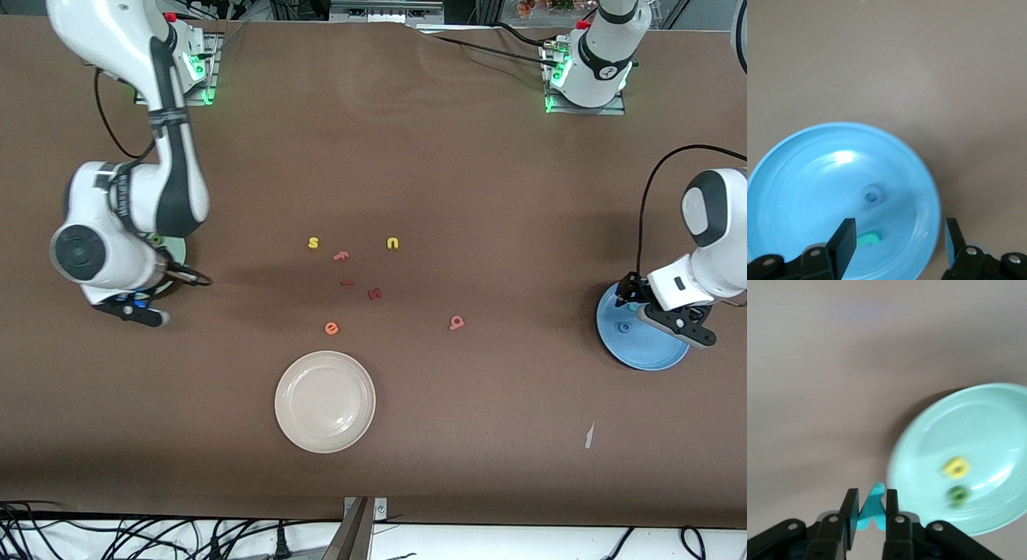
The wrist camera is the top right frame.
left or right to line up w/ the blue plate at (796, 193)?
left
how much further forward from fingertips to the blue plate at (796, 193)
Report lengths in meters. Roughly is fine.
roughly 0.08 m
